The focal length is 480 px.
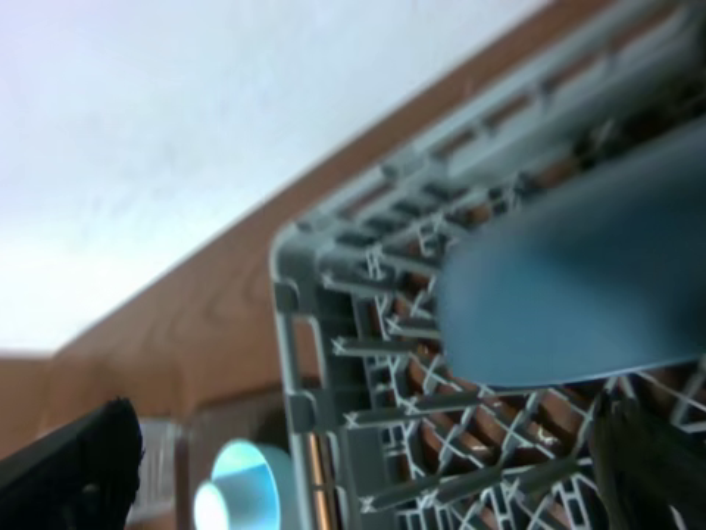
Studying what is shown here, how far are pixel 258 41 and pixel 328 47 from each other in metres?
0.057

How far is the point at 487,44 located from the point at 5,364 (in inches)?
47.82

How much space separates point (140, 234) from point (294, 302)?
13.58 inches

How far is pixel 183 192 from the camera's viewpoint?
1.841 feet

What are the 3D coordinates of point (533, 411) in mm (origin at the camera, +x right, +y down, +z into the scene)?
(124, 101, 328)

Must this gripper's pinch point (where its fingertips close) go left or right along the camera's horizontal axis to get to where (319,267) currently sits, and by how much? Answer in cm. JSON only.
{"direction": "left", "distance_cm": 3.0}

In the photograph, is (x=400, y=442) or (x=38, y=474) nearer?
(x=38, y=474)

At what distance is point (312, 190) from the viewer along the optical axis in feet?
1.803

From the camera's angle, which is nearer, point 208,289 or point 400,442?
point 400,442

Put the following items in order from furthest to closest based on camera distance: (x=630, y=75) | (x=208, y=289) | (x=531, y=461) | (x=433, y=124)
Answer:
(x=208, y=289) → (x=433, y=124) → (x=531, y=461) → (x=630, y=75)

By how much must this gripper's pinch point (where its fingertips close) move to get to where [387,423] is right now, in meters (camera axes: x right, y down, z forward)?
(0.029, 0.098, 0.305)

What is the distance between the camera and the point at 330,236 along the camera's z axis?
16.44 inches

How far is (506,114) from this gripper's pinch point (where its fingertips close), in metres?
0.281

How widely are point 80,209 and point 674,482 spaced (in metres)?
0.629

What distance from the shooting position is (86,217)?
1.923 ft

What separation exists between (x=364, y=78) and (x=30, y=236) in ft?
1.577

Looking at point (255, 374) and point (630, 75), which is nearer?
point (630, 75)

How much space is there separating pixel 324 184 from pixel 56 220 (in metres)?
0.335

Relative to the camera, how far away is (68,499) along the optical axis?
0.252ft

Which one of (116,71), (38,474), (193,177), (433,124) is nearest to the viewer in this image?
(38,474)

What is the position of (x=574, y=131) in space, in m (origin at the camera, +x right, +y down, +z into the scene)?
(0.148, -0.089, 0.317)

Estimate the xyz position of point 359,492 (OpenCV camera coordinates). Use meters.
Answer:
(0.005, 0.178, 0.373)

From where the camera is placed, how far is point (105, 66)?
1.235 feet

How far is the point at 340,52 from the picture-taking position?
15.60 inches

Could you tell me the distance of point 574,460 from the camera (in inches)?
11.74

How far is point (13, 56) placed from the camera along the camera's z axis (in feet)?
1.175

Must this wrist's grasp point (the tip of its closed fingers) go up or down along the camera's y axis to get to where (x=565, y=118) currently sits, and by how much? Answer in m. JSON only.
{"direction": "up", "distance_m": 0.129}
